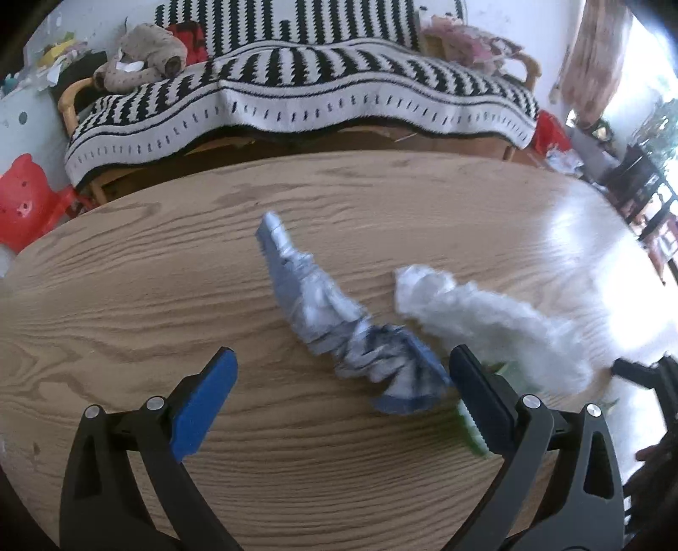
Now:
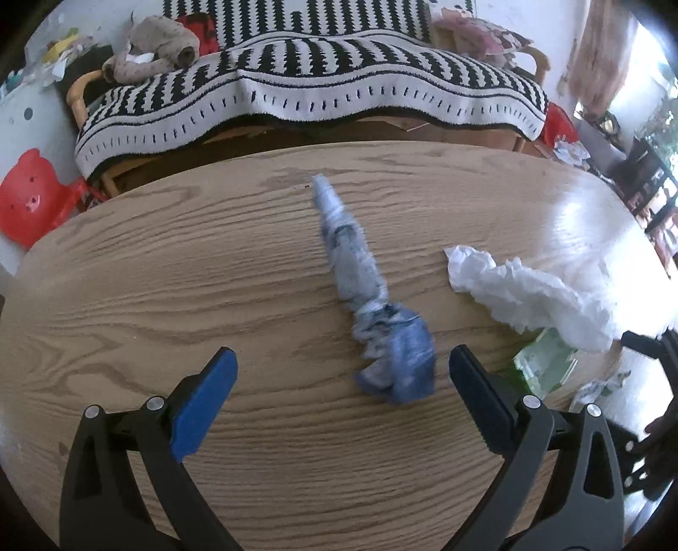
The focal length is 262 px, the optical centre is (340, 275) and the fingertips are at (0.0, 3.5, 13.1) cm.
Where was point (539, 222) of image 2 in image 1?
[517, 235]
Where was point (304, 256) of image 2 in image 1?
[256, 275]
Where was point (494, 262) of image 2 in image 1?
[453, 283]
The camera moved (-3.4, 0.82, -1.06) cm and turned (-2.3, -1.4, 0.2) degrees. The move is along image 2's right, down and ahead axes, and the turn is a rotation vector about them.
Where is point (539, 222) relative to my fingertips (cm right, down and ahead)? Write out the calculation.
Match in image 1: (517, 235)
Lens distortion: too large to triangulate
Depth ≈ 20.4 cm
Right of the camera ≈ 20.1 cm
Down from the camera ≈ -5.4 cm
From the fingertips = (right, down, depth) - fingertips = (20.1, -5.4, 20.4) - (0.0, 3.5, 13.1) = (20.1, -8.9, 7.3) cm
Is that point where the fingertips would close? no
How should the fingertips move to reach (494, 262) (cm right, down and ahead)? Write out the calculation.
Match in image 1: (453, 283)
Lens distortion: too large to triangulate
Depth ≈ 16.2 cm
Right of the camera ≈ 10.9 cm
Down from the camera ≈ -1.0 cm
From the fingertips = (right, down, depth) - fingertips = (10.9, -1.0, 16.2) - (0.0, 3.5, 13.1) = (10.9, -4.5, 3.1) cm
Is that point where the fingertips would close? no
